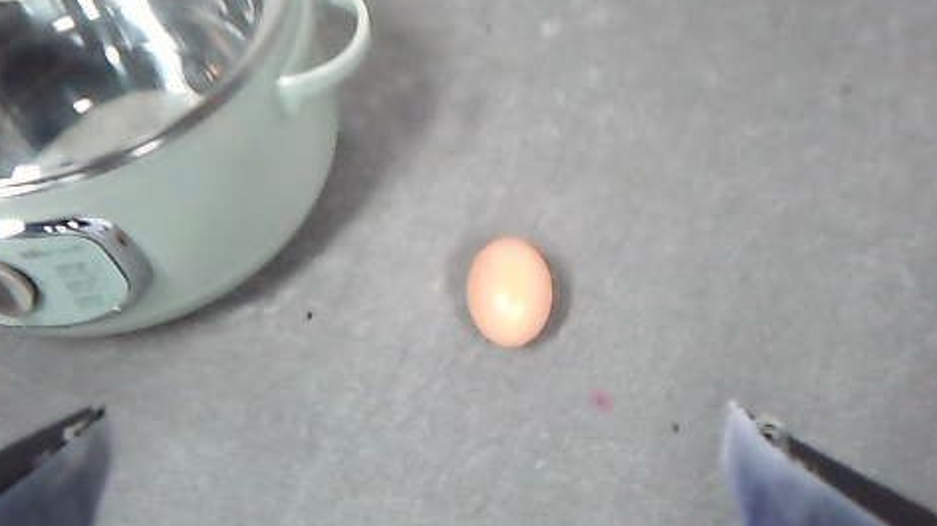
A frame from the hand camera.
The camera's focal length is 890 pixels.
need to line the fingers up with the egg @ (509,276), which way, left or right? right
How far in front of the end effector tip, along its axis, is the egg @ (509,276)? 0.286 meters
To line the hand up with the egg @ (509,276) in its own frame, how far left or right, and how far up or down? 0.035 meters right and 0.093 meters down
